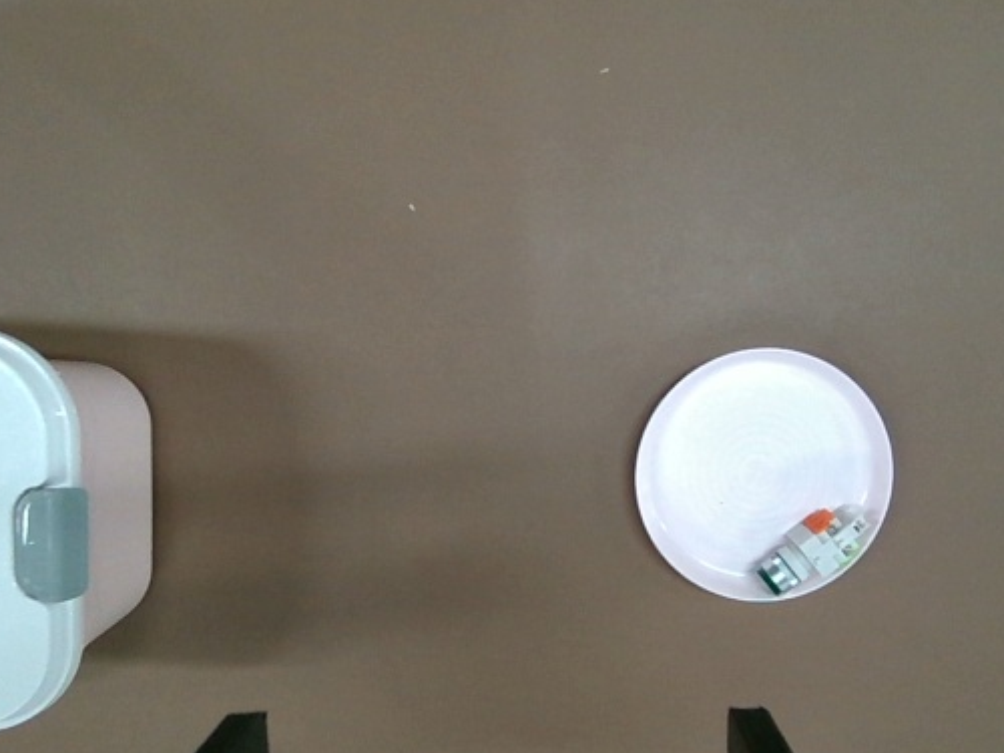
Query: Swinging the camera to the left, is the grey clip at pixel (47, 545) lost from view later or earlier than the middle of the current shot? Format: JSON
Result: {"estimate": "later"}
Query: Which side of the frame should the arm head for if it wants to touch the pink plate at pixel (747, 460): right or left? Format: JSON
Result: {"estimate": "right"}
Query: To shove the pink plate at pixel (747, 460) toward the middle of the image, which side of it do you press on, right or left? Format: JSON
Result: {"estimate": "right"}
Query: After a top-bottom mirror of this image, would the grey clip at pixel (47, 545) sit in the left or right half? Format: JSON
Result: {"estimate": "left"}
